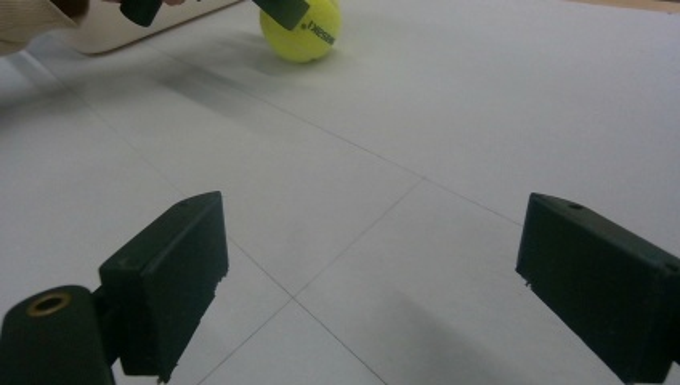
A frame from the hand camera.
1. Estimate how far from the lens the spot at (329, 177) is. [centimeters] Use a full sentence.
The spot at (329, 177) appears at a camera distance of 19.6 cm.
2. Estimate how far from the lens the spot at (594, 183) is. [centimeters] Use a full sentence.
The spot at (594, 183) appears at a camera distance of 17.3 cm.
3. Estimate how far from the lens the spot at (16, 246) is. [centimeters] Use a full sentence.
The spot at (16, 246) appears at a camera distance of 18.1 cm.
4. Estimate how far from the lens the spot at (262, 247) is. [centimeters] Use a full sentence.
The spot at (262, 247) appears at a camera distance of 16.5 cm.
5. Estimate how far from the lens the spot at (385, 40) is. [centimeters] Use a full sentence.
The spot at (385, 40) appears at a camera distance of 32.0 cm.
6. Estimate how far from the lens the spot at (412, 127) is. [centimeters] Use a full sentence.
The spot at (412, 127) appears at a camera distance of 22.1 cm.
